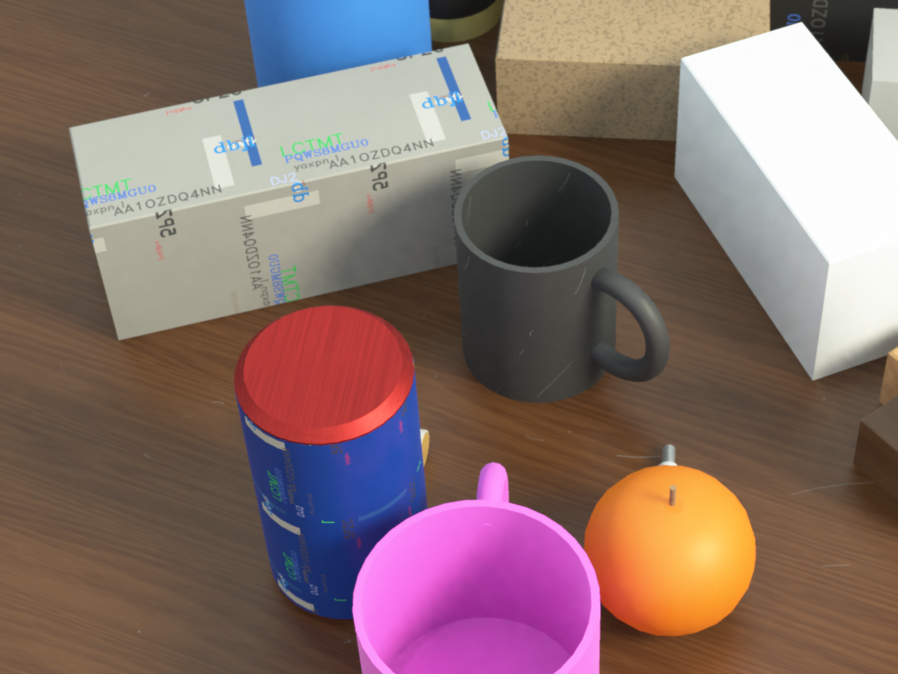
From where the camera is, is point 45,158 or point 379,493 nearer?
point 379,493

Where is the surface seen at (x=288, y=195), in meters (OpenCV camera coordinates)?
(-0.070, -0.061, 0.850)

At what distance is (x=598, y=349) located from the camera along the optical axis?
839mm

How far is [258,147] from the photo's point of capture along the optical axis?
2.825 feet

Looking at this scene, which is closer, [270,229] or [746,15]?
[270,229]

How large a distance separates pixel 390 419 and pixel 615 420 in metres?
0.171

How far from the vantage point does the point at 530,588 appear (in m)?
0.753

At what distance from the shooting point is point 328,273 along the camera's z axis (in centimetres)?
89.2

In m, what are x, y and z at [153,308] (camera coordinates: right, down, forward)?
(-0.133, -0.013, 0.878)

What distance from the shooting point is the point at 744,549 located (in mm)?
743

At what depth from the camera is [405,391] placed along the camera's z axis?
70.6cm

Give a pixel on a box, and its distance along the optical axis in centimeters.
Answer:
[284, 188], 84.6 centimeters

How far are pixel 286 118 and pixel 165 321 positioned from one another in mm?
107

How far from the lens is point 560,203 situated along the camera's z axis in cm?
85.0

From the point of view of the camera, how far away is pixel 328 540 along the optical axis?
0.738 meters

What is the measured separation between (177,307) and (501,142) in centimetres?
16.4

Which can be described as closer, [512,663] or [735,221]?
[512,663]

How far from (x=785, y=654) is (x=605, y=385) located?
15.3 cm
